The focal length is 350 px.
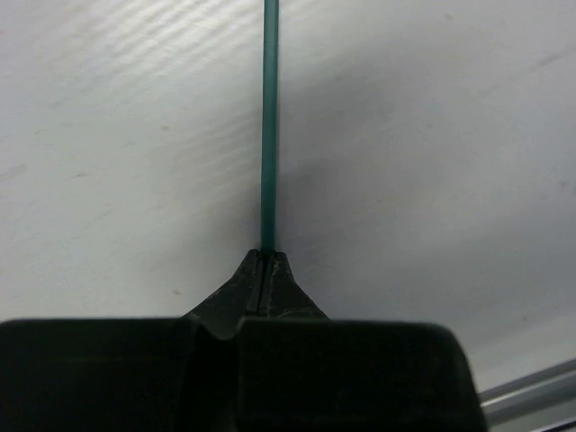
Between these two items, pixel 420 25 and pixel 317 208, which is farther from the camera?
pixel 317 208

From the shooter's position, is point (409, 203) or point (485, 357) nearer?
point (409, 203)

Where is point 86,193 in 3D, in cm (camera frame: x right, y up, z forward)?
(-7.6, 1.0, 13.8)

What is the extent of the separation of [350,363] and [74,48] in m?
0.134

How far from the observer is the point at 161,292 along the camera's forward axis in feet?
0.518

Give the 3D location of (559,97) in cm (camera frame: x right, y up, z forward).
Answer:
(10.4, 4.5, 13.1)

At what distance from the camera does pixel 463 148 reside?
0.449 feet

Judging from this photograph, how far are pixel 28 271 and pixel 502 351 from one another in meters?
0.231

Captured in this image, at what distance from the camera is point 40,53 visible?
0.385 feet

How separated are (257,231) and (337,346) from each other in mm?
116

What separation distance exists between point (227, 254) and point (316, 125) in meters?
0.065

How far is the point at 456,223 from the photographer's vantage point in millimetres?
150

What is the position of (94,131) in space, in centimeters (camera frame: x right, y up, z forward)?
(-6.8, 3.2, 12.8)

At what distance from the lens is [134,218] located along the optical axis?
14.3 centimetres

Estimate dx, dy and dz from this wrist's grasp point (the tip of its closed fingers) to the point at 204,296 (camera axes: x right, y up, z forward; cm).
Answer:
(-2.9, -1.8, 1.0)

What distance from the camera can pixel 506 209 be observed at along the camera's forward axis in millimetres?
148

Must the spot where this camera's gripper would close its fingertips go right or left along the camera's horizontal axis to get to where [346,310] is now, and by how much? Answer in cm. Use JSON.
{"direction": "right", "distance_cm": 3.6}

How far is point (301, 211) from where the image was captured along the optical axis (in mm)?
145

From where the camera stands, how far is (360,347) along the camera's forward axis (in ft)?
0.108

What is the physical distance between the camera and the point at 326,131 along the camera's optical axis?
0.433 feet

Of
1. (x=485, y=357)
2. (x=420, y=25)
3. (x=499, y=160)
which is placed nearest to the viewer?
(x=420, y=25)

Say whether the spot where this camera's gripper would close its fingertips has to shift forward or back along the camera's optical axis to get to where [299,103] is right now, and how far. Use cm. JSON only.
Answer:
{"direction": "back", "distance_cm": 2.2}

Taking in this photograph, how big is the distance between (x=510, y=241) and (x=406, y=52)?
3.75 inches

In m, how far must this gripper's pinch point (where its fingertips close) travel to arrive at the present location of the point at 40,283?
0.101

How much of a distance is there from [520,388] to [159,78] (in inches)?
9.33

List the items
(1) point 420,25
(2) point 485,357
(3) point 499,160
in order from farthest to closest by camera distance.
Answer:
(2) point 485,357, (3) point 499,160, (1) point 420,25

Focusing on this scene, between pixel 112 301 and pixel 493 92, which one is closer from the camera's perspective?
pixel 493 92
